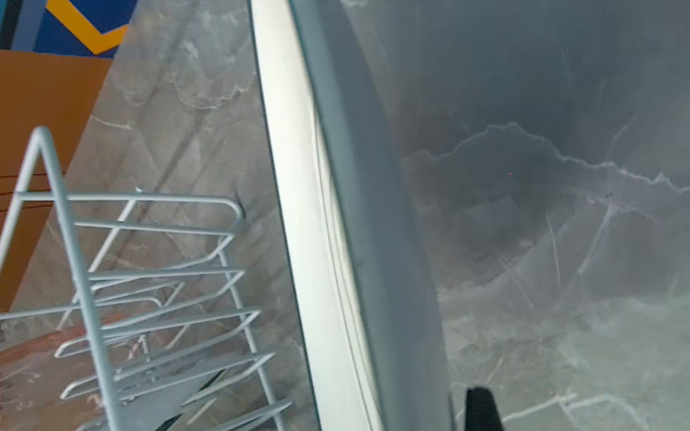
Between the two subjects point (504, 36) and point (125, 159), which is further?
point (125, 159)

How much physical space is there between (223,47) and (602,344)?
0.304 meters

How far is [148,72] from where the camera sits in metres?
0.468

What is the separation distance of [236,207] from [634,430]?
274 millimetres

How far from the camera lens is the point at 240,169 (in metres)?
0.370

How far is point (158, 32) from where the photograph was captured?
44.8cm

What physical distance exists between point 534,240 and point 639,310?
4.6 centimetres

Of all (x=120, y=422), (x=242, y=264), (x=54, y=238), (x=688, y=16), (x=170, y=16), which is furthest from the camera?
(x=54, y=238)

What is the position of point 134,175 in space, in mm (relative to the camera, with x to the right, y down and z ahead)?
(-183, -40, 511)

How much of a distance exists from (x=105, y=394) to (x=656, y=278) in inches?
8.32

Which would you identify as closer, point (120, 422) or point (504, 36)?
point (504, 36)

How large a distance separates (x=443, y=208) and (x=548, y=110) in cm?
6.8

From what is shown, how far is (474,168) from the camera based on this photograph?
0.215 m

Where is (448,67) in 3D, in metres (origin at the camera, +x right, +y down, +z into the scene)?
(0.047, -0.063, 0.219)

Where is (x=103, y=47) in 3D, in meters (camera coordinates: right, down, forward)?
(-0.235, -0.163, 0.551)

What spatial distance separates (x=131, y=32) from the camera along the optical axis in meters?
0.488

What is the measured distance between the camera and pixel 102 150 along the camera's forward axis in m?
0.568

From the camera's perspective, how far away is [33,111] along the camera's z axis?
1.972 ft

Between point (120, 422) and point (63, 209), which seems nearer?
point (120, 422)

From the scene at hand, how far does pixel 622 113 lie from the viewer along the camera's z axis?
0.530 feet

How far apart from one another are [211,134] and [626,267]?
308 mm

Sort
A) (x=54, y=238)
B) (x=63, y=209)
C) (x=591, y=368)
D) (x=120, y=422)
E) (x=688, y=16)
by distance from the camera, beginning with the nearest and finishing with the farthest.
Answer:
1. (x=688, y=16)
2. (x=591, y=368)
3. (x=120, y=422)
4. (x=63, y=209)
5. (x=54, y=238)

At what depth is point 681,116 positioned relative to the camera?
0.482 feet
